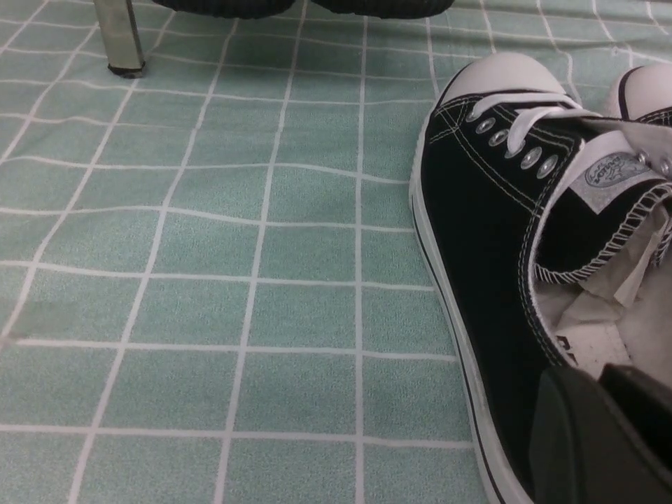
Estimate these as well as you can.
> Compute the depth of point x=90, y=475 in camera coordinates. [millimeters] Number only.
224
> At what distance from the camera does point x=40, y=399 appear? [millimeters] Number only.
246
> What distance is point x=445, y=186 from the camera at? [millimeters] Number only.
291
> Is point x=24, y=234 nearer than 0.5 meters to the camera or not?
yes
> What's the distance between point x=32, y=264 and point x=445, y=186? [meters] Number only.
0.195
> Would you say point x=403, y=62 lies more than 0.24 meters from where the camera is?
yes
